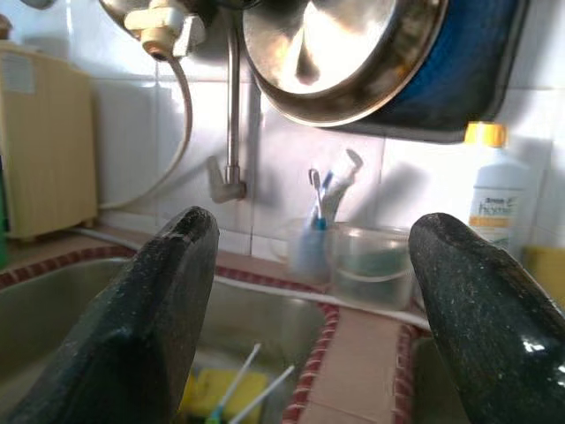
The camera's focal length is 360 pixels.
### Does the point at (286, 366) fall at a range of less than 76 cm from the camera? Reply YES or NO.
YES.

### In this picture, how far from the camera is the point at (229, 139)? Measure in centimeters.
~53.3 cm.

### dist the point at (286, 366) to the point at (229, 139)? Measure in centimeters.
~33.1 cm.

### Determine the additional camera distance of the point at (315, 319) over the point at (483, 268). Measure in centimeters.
~36.5 cm.

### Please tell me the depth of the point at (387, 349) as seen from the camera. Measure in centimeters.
~35.4 cm.

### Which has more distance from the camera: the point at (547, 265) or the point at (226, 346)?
The point at (226, 346).

